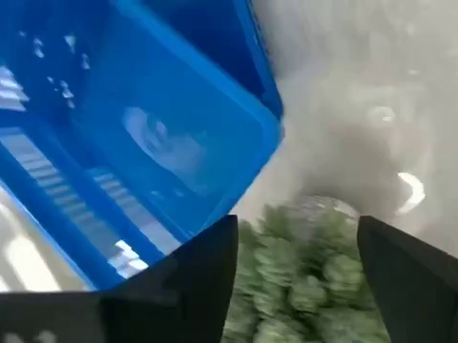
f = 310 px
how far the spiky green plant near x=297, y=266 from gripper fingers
0.058 meters
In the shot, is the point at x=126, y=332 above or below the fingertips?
below
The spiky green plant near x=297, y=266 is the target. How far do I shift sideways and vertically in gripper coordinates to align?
0.003 meters to the right / 0.044 meters down
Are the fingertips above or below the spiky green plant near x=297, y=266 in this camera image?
above
